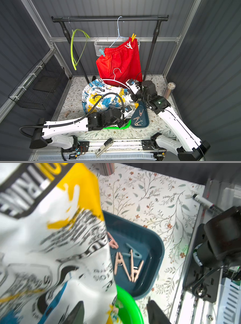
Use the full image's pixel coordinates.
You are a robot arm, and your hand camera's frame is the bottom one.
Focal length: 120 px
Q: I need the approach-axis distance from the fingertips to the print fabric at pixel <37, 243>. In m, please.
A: 0.016
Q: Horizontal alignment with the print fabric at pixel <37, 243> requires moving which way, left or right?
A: left
